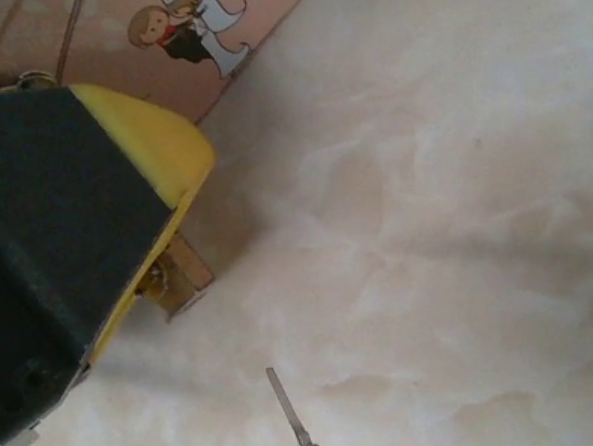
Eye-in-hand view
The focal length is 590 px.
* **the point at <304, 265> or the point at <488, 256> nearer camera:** the point at <488, 256>
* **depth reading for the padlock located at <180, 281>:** 6.1 inches
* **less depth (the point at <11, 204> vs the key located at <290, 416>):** the point at <11, 204>
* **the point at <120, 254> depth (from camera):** 4.8 inches
